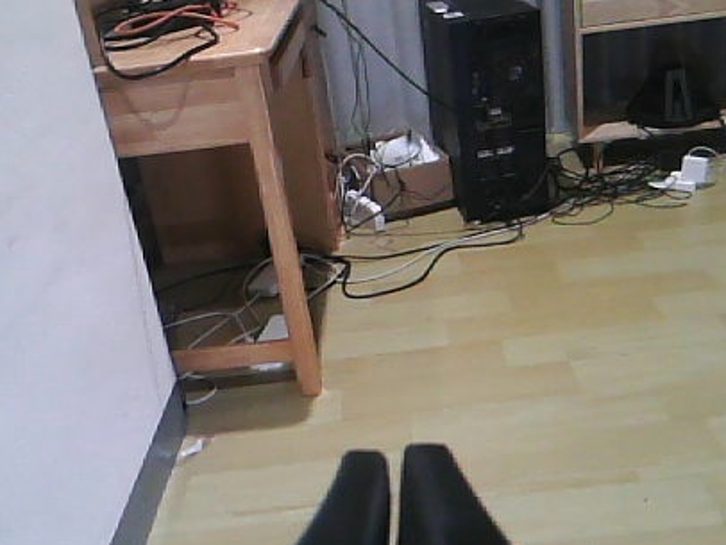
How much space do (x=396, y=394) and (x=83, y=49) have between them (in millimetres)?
885

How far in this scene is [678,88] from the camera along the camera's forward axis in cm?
275.5

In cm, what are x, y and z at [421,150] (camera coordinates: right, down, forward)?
(18.0, -37.6, 274.2)

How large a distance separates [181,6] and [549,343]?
3.453 ft

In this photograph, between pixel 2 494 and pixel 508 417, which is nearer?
pixel 2 494

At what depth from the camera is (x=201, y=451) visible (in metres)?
1.746

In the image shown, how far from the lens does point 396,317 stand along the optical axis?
2139 mm

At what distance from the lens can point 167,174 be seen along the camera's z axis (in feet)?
8.196

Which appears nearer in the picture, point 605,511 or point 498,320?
point 605,511

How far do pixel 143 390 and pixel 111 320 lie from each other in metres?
0.171

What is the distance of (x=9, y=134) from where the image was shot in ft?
3.992

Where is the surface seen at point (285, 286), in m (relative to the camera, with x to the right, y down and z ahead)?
(-0.154, 0.030, 1.761)

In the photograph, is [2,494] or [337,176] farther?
[337,176]

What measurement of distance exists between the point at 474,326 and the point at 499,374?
0.224 m

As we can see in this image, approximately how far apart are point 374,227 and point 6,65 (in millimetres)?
1523

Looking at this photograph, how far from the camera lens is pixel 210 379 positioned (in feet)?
6.532

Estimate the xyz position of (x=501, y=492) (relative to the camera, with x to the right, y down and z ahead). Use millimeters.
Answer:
(237, 378, 1503)

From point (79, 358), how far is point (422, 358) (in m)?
0.824

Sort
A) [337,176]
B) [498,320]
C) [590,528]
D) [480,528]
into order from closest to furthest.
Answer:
[480,528], [590,528], [498,320], [337,176]

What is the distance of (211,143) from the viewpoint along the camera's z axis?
1646 millimetres

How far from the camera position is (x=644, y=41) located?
9.866 ft

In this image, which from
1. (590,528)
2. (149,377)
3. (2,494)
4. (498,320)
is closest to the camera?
(2,494)

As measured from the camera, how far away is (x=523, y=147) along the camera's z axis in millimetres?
2502
